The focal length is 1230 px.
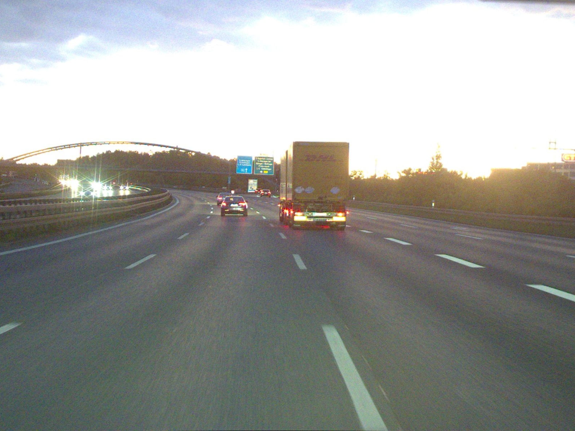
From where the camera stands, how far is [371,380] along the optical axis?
1030 cm

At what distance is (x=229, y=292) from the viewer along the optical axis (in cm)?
1955

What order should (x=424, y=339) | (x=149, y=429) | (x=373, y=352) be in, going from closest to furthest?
(x=149, y=429), (x=373, y=352), (x=424, y=339)

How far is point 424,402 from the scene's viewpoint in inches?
361

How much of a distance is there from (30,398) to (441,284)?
516 inches

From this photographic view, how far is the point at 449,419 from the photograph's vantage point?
8540mm

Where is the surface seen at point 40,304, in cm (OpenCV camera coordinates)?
(-347, 124, 1728)

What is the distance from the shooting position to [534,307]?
56.8 feet

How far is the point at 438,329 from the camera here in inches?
564

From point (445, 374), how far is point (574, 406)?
1684 millimetres

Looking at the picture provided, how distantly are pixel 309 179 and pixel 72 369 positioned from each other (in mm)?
43571

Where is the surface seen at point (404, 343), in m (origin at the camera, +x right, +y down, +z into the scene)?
(1.23, 1.34, 12.95)

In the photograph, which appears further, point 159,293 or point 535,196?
point 535,196

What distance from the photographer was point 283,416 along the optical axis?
865 cm

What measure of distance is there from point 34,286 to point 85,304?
3501 mm

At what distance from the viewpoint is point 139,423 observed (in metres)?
8.26

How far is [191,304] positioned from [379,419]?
9360 mm

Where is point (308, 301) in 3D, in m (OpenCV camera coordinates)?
(0.30, 1.25, 17.96)

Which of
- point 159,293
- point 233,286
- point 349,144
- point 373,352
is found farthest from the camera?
point 349,144

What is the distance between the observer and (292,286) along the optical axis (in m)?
21.0

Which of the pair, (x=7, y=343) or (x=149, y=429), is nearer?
(x=149, y=429)

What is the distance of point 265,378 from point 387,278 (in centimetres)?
1279
